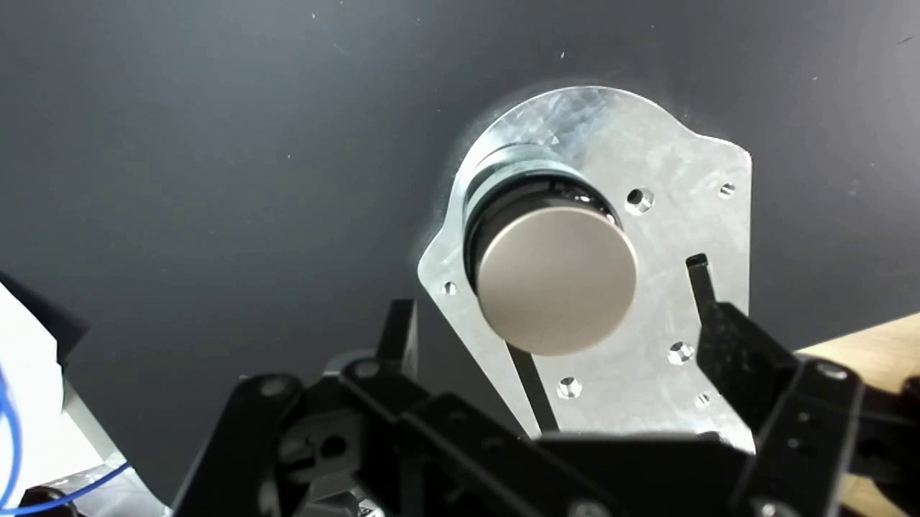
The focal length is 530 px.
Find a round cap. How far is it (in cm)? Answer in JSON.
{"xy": [557, 259], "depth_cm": 17.0}
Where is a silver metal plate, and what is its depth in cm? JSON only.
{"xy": [630, 149], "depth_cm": 27.7}
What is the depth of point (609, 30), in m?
0.276
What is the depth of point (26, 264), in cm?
32.2
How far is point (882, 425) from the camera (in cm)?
11.1
